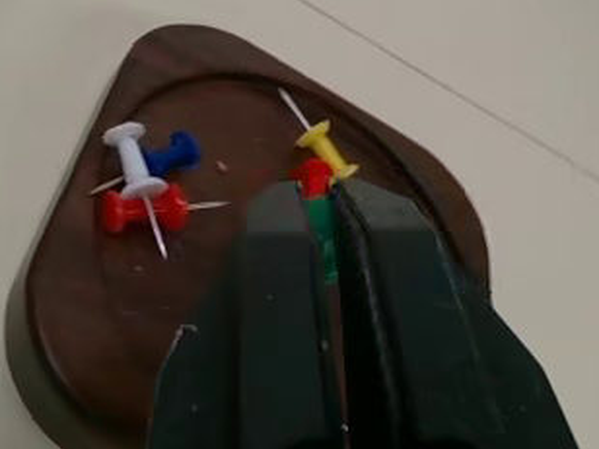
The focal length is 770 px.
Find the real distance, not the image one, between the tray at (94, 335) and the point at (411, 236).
Just about 69 millimetres.
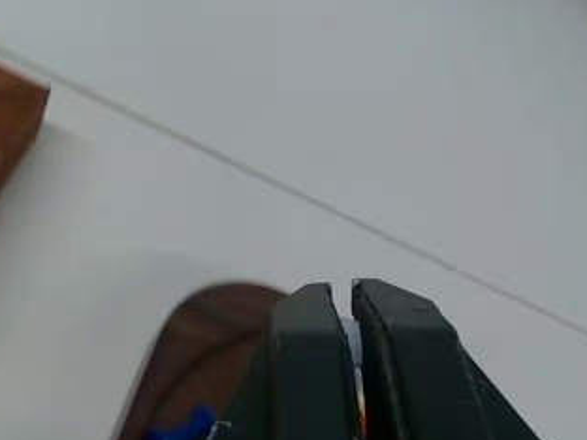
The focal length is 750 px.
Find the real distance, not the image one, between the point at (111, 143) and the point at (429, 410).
Just about 153 millimetres.
